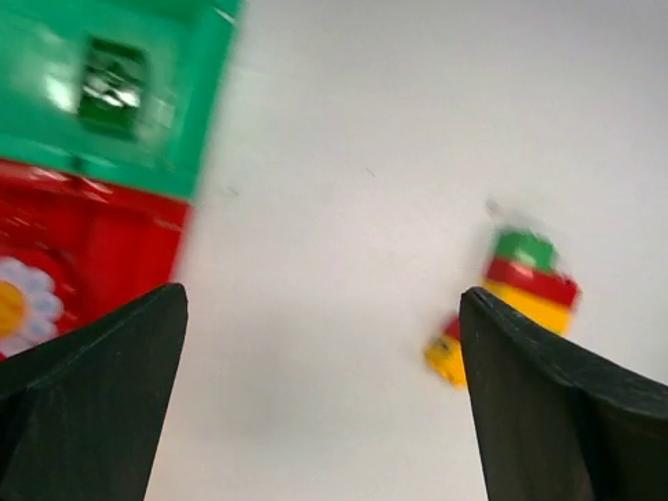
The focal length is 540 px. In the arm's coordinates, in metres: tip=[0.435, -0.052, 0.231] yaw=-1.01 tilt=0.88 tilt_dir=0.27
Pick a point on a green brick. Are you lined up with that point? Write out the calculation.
Green brick: pixel (519, 247)
Going straight down, the gripper lands at: (225, 246)
Error right in the image ≈ 0.198 m
Error up in the image ≈ -0.001 m
Image right, in the arm's axes = (cos(yaw), sin(yaw)) = (cos(-1.01), sin(-1.01)) = (0.532, -0.847)
Image up, in the arm's axes = (-sin(yaw), cos(yaw)) = (0.847, 0.532)
Move = error right · image right + error up · image up = 0.198 · (0.532, -0.847) + (-0.001) · (0.847, 0.532) = (0.104, -0.168) m
Target = tip + move = (0.435, -0.052) + (0.104, -0.168) = (0.539, -0.220) m
Distance to move = √(0.104² + (-0.168)²) = 0.198 m
Lined up (within 0.02 m)? 0.198 ≥ 0.02, so no
